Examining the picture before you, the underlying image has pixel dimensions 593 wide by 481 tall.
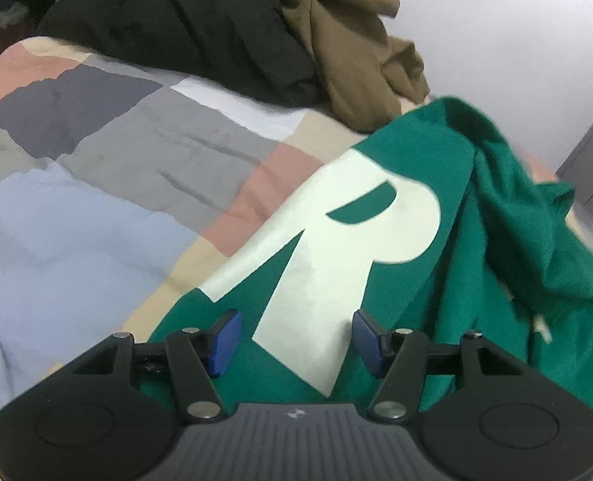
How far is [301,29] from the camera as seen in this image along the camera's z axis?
399 millimetres

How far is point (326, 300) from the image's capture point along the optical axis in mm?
178

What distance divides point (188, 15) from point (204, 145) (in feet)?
0.652

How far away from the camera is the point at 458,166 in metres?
0.308

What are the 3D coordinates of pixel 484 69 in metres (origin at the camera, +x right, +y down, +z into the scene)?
(1.036, -0.956, 1.357)

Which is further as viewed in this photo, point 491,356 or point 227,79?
point 227,79

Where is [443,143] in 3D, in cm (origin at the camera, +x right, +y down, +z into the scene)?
(17.0, -11.4, 33.2)

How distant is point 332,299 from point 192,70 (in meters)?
0.366

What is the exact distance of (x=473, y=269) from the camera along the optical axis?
0.795 ft

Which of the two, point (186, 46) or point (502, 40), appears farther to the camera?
point (502, 40)

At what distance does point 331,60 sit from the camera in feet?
1.290

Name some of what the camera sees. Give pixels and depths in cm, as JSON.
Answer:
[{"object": "green hoodie", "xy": [510, 240], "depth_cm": 27.4}, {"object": "bed", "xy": [88, 231], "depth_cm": 18.5}]

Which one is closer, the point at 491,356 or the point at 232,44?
the point at 491,356

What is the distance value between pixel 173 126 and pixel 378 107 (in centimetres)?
27.4

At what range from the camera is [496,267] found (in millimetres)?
293

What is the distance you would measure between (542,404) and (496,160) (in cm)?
38.7

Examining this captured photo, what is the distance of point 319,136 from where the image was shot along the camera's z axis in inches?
15.41

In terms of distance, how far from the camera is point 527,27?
42.63 inches
